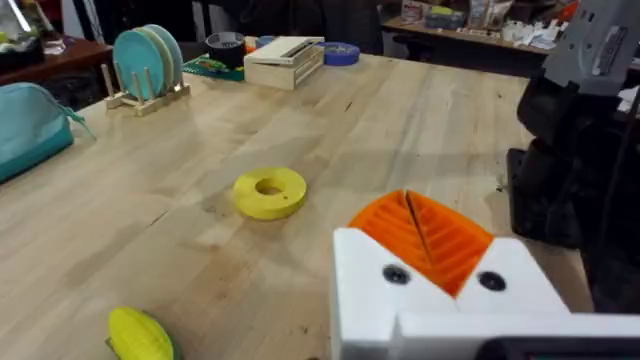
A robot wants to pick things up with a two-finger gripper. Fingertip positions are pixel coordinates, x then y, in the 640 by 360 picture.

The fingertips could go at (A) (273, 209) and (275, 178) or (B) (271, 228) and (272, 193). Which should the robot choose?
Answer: B

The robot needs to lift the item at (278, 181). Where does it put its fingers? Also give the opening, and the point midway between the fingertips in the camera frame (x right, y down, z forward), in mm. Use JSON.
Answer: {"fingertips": [[238, 224], [270, 191]], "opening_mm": 70, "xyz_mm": [-74, 28, 438]}

